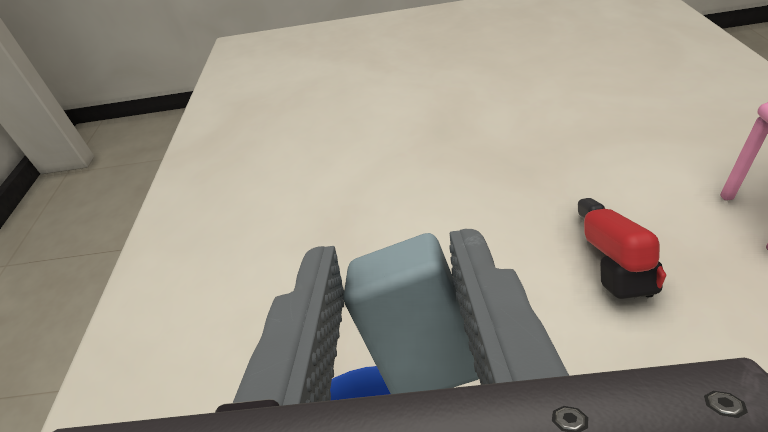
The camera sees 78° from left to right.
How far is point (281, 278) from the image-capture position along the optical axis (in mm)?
707

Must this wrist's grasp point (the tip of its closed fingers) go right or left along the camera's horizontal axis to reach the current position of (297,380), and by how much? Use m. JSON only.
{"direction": "left", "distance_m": 0.022}

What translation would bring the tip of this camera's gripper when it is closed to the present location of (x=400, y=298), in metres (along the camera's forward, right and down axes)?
(-0.011, 0.001, 0.010)

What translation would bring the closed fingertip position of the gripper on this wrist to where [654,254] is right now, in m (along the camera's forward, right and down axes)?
(0.391, 0.310, 0.028)

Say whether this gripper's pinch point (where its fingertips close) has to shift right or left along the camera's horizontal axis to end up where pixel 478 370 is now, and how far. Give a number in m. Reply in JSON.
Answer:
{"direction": "right", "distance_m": 0.019}

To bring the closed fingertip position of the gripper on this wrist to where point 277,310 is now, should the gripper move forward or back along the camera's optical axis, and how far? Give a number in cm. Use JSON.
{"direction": "back", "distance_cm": 3.8}

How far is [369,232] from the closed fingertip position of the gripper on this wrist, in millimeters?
591

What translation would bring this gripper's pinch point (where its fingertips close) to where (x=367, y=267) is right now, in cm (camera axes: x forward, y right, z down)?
(0.1, -1.0, 0.1)

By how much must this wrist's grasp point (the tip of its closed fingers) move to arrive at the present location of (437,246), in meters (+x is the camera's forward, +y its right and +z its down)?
(0.000, 0.014, -0.006)

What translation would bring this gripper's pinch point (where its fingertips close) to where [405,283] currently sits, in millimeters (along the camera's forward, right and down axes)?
(-13, 3, 5)

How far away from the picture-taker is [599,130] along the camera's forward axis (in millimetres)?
865

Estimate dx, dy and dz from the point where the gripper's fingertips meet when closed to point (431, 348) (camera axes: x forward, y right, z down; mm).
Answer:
(-3, 12, 28)

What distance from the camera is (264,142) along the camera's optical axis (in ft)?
3.197

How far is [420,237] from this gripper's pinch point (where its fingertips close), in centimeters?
1.4

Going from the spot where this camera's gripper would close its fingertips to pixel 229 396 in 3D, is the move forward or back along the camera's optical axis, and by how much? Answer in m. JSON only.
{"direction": "forward", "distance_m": 0.419}

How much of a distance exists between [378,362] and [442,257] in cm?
4.2

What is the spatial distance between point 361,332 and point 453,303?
0.105 ft

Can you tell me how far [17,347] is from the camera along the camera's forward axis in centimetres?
163.8

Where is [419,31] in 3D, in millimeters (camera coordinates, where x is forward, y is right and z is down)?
(1262, 94, -487)

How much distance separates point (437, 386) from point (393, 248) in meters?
0.050
